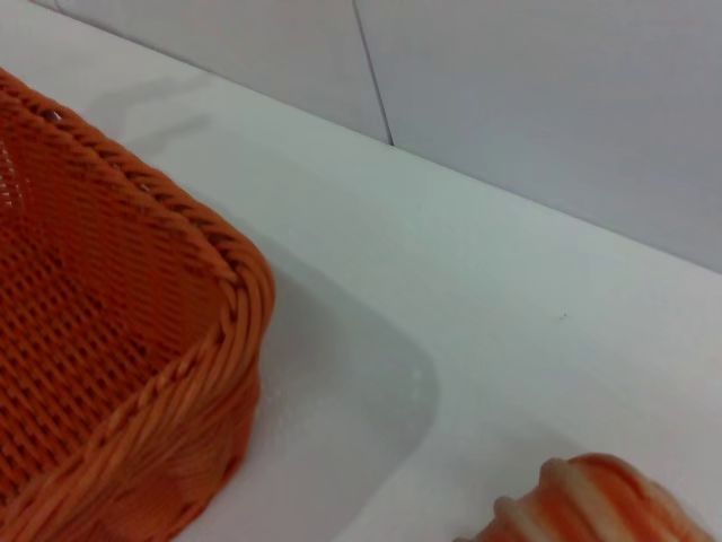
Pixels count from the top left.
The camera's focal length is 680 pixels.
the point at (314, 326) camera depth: 12 inches
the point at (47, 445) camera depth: 11 inches
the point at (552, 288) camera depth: 11 inches
